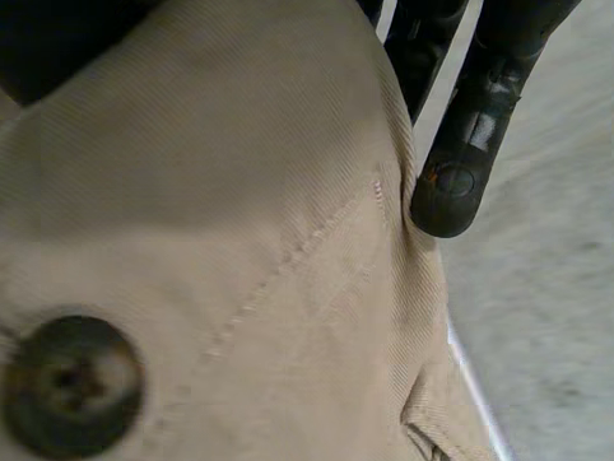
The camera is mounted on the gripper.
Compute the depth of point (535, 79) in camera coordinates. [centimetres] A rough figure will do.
about 51 centimetres

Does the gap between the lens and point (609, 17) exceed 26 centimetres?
yes

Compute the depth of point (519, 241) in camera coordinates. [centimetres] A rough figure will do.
about 50 centimetres

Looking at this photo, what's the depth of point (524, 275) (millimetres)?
about 500 millimetres

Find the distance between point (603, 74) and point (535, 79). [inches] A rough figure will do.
about 2 inches

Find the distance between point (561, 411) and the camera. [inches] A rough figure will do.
about 19 inches

